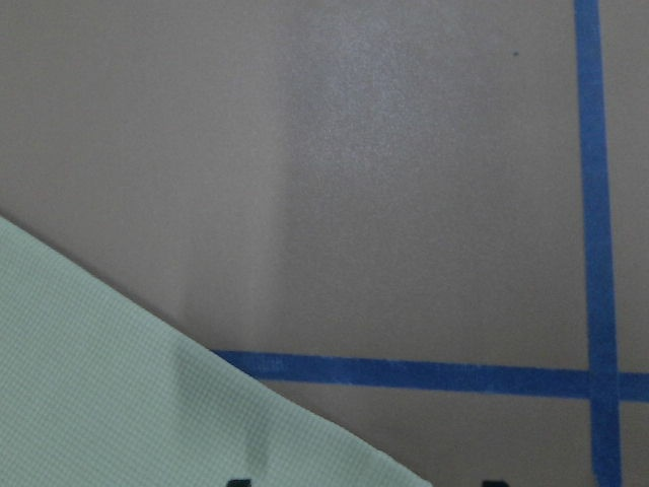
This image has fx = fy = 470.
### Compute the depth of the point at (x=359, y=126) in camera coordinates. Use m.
Approximately 0.190 m.

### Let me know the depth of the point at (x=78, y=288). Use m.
About 0.183 m from the camera.

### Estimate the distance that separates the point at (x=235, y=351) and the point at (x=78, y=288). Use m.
Straight line: 0.067 m.

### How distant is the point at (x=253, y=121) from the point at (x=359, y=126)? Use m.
Roughly 0.044 m in a straight line.

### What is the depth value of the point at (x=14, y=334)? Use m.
About 0.183 m.

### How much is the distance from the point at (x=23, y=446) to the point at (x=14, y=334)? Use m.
About 0.042 m.

